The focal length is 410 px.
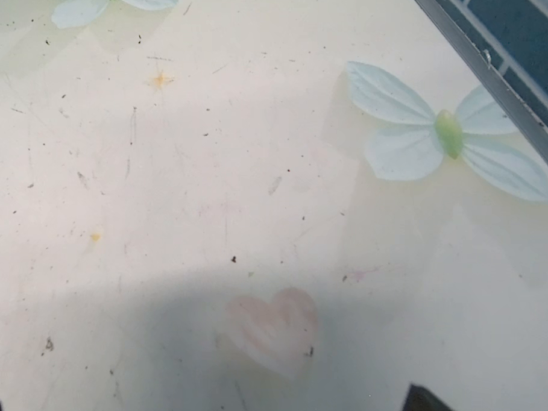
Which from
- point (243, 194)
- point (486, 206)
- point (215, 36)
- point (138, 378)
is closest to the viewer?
point (138, 378)

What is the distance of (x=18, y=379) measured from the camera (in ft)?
0.460

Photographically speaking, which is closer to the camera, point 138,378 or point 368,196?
point 138,378

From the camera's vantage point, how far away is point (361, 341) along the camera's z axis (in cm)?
17.3

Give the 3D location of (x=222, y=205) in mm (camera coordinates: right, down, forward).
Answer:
(-25, 0, 194)

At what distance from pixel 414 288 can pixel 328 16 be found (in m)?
0.184

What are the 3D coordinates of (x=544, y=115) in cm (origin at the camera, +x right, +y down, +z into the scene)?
(18.6, -6.2, 33.3)

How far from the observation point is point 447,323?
184mm

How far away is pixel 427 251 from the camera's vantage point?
0.201 m

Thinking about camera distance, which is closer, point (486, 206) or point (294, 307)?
point (294, 307)

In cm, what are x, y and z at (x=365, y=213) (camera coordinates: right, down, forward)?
(4.1, 0.3, 20.6)

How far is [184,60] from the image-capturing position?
0.244 meters

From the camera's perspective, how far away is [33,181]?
18.3cm

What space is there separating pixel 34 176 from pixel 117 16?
13.3 cm

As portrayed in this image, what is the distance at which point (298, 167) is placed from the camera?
21.4cm

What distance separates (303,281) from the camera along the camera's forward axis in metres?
0.182

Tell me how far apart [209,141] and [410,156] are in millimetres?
105

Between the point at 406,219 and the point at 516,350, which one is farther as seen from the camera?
the point at 406,219

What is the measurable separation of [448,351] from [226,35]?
0.203m

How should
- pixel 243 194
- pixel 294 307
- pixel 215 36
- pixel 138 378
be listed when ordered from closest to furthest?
1. pixel 138 378
2. pixel 294 307
3. pixel 243 194
4. pixel 215 36

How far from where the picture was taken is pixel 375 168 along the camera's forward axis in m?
0.221

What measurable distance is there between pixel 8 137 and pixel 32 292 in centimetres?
8.9

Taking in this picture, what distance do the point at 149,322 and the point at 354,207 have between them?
0.107 m
